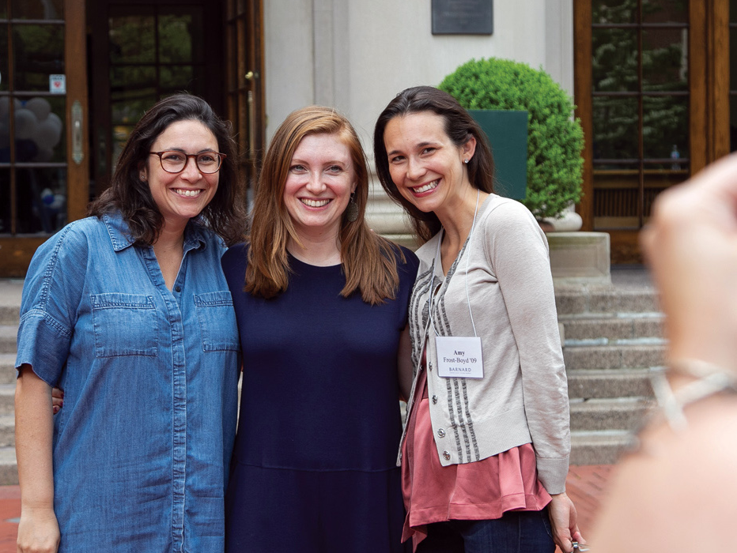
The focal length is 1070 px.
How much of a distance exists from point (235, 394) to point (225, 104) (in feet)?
27.7

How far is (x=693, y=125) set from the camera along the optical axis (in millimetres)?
10341

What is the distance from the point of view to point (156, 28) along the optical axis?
11696 mm

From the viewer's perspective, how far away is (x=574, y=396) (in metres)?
6.96

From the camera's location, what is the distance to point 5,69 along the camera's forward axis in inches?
386

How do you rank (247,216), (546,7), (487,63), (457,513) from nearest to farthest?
(457,513)
(247,216)
(487,63)
(546,7)

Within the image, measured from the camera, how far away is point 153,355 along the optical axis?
2735mm

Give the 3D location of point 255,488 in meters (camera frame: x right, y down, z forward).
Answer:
(-0.29, 0.56, 2.86)

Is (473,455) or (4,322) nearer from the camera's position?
(473,455)

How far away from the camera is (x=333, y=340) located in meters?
2.87

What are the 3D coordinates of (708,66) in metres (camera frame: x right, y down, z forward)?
(3.36, -2.08, 10.31)

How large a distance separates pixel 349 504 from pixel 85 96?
778cm

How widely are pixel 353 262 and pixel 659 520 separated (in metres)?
2.34

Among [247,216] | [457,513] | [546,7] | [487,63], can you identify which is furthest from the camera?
[546,7]

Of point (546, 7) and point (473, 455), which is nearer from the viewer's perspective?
point (473, 455)

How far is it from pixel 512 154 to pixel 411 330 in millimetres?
4110

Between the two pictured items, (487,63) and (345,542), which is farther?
(487,63)

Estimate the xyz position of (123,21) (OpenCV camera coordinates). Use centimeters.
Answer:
(-265, -277, 1173)

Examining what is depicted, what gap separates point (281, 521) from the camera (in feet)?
9.33

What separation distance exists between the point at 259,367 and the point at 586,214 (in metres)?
7.93

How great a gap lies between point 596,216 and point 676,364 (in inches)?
391

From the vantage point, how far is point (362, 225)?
307 cm

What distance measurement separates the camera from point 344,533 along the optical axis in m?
2.88
